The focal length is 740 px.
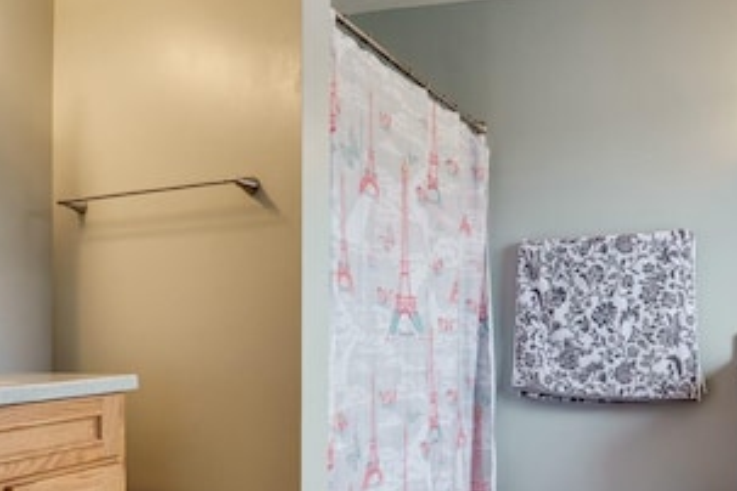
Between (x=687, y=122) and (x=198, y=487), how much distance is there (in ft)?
7.80

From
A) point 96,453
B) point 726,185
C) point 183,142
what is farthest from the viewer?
point 726,185

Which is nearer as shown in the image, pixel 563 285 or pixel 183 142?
pixel 183 142

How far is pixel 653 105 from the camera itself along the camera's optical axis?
10.3 ft

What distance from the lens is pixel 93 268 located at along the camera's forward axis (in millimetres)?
2069

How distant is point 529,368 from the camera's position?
3133mm

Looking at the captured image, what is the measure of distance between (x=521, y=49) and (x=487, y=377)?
4.72 ft

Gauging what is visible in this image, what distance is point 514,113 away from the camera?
3.34m

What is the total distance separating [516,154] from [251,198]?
177 cm

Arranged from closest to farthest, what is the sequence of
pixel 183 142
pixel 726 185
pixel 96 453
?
pixel 96 453
pixel 183 142
pixel 726 185

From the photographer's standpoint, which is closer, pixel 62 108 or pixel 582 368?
pixel 62 108

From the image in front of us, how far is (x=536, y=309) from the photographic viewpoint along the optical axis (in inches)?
124

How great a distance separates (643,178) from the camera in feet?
10.2

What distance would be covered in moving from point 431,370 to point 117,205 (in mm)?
1246

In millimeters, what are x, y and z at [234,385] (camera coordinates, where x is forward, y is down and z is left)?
(1819, 351, 333)

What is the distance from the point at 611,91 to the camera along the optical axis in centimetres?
320

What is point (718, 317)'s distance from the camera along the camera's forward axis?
2938mm

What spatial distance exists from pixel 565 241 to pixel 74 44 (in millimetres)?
2008

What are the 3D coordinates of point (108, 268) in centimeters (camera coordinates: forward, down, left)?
(204, 7, 72)

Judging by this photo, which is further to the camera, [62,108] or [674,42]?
[674,42]

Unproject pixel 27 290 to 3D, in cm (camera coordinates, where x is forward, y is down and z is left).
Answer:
(207, 13, 95)

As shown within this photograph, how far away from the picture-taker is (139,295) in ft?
6.48

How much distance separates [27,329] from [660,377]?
7.51ft
